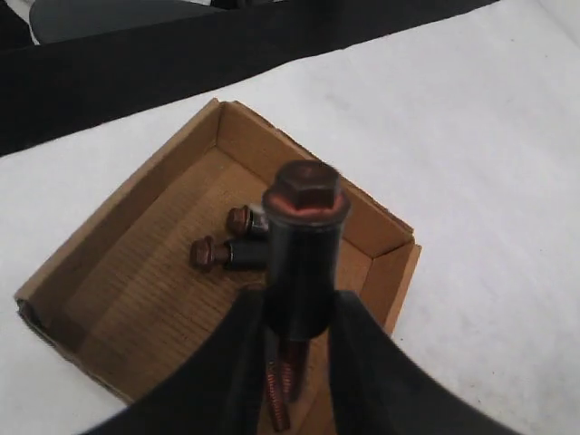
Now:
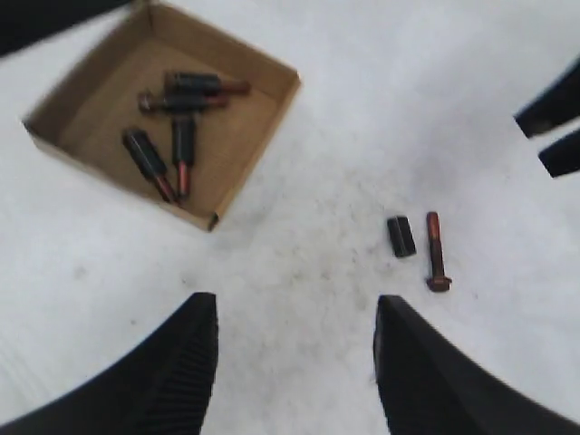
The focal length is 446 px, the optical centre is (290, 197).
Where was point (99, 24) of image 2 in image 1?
[143, 125]
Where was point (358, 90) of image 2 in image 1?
[464, 248]
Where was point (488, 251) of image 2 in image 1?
out of view
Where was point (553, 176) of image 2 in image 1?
out of view
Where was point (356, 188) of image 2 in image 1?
hidden
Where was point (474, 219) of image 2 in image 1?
out of view
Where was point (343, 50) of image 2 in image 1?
[443, 190]
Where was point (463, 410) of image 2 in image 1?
on the gripper
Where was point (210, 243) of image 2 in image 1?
out of view
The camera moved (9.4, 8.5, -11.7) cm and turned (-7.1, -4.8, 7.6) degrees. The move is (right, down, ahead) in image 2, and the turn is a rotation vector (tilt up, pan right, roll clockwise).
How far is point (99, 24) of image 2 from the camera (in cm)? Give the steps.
Match in image 1: (143, 125)
Lens distortion: small
Without the rotation = (143, 125) rotated by (7.1, 4.8, -7.6) degrees = (168, 87)
Parallax in x = 168 - 99 = 69 px
Pixels from centre = 168 - 290 = -122 px
Depth = (focal length · move right - pixels from centre · move ahead) / parallax = (446 · 9.4 - (-122) · (-11.7)) / 69 = (4192.4 - 1427.4) / 69 = 2765 / 69 = 40.1 cm
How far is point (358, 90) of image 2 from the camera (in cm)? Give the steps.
Match in image 1: (464, 248)
Lens distortion: small
Without the rotation = (464, 248) rotated by (7.1, 4.8, -7.6) degrees = (510, 167)
Parallax in x = 510 - 358 = 152 px
Pixels from centre = 510 - 290 = 220 px
Depth = (focal length · move right - pixels from centre · move ahead) / parallax = (446 · 9.4 - 220 · (-11.7)) / 152 = (4192.4 - (-2574)) / 152 = 6766.4 / 152 = 44.5 cm
